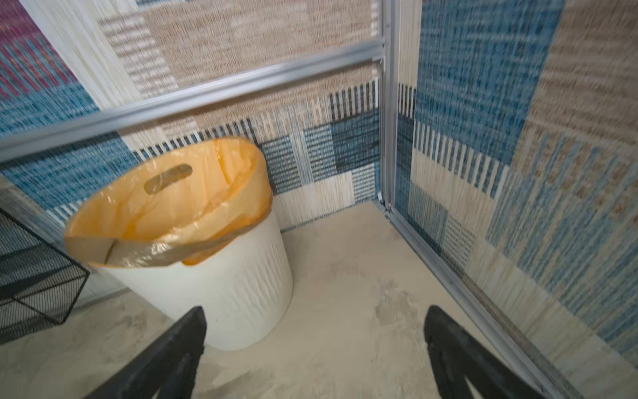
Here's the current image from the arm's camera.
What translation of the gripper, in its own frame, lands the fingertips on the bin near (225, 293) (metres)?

0.132 m left, 0.171 m down, 0.168 m forward

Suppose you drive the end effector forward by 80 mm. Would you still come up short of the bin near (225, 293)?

yes

